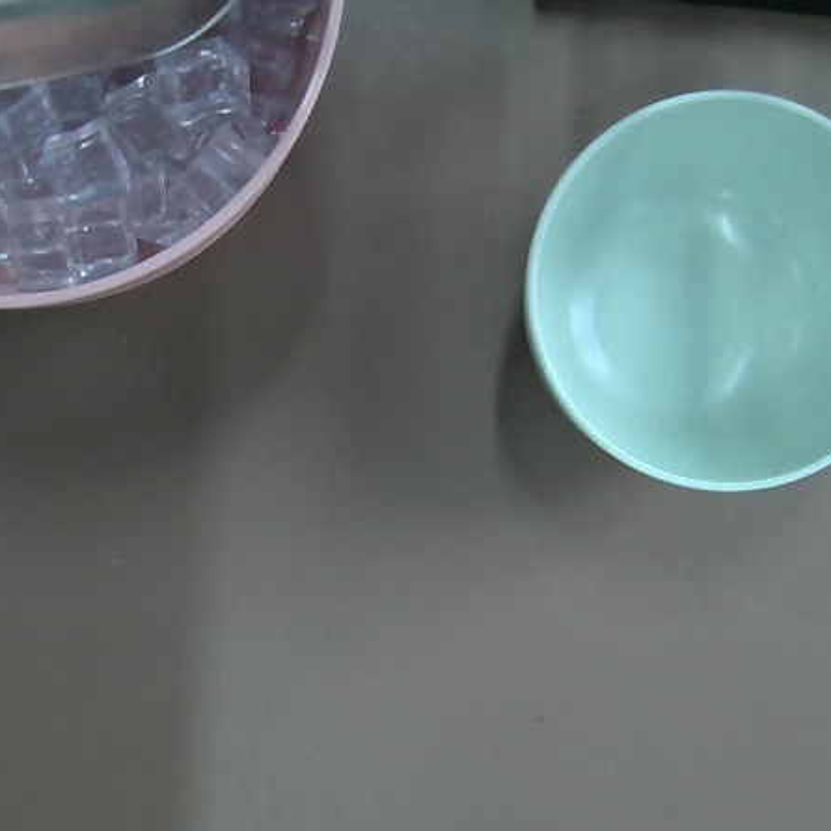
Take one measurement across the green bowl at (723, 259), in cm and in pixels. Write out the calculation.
Actual size ~ 13.4 cm
Edges: (721, 92), (721, 489)
Size in the image = 489 - 92 = 397 px
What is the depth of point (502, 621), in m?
0.34
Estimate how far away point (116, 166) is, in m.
0.28
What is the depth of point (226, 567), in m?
0.34
